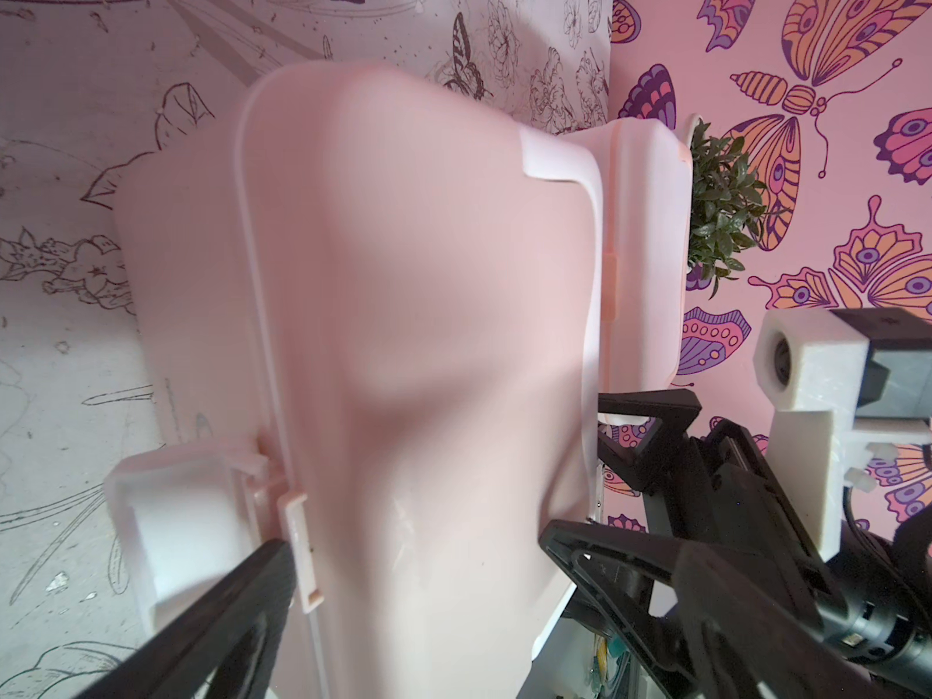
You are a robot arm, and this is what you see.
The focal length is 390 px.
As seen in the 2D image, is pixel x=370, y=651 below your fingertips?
Yes.
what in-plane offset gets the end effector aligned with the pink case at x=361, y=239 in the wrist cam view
Left 0.026 m, up 0.070 m.
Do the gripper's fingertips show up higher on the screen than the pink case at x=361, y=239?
No.
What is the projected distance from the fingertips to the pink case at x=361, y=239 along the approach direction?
Roughly 0.018 m.
